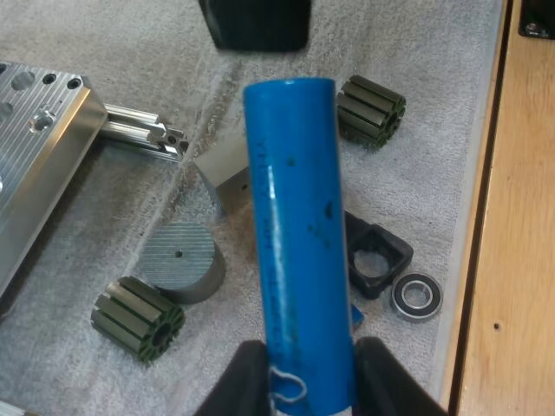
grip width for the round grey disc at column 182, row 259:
5.4cm
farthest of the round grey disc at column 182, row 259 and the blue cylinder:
the round grey disc
